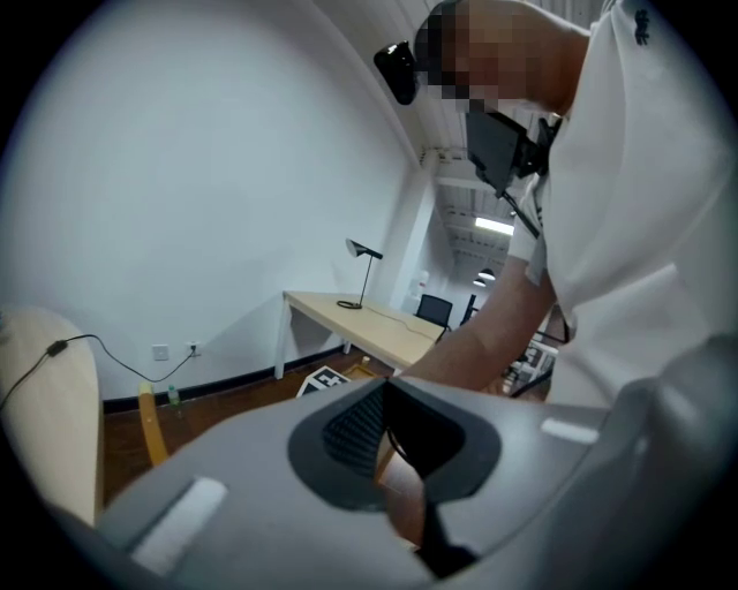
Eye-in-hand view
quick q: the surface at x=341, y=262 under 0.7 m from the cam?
no
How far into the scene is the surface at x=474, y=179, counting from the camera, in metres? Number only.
1.78
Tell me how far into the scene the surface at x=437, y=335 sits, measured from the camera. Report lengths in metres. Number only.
1.13
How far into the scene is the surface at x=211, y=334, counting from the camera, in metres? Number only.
0.77
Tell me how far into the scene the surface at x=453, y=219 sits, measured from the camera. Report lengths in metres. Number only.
3.73
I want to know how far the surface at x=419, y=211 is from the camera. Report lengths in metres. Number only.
1.96
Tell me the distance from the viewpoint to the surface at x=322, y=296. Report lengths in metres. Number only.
1.30
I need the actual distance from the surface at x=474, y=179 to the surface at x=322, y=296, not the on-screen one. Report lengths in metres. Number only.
2.29
